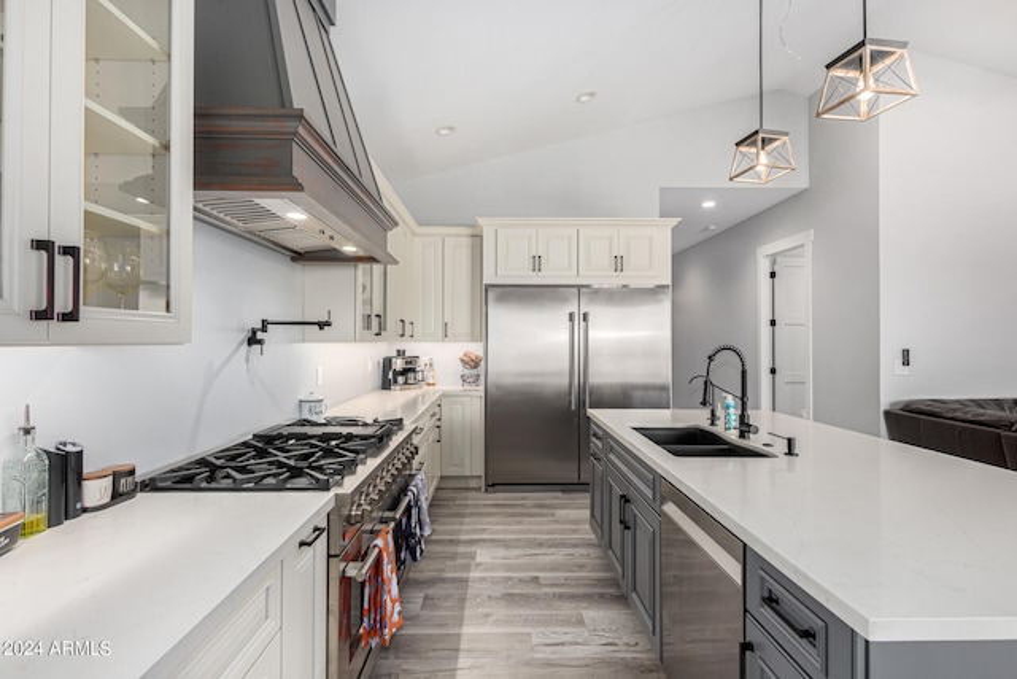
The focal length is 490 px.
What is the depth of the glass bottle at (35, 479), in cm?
115.0
